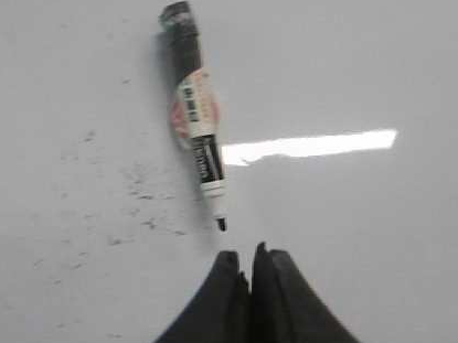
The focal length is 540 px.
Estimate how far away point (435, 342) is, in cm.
35.3
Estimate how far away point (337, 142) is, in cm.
35.2
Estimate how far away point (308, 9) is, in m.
0.352
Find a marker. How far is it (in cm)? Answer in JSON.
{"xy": [194, 116], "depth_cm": 31.8}
